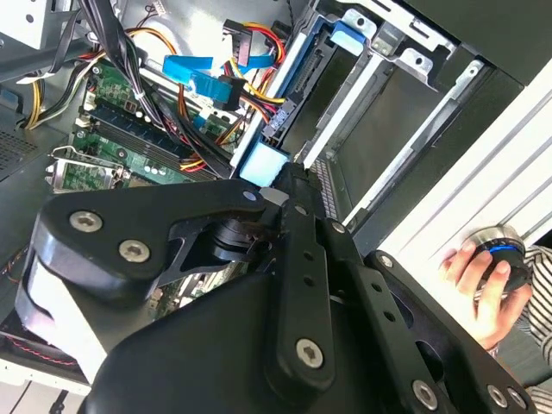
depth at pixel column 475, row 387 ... 80 mm.
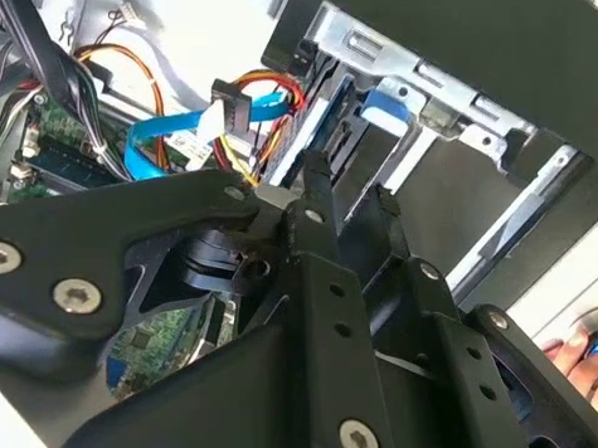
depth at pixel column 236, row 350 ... 77 mm.
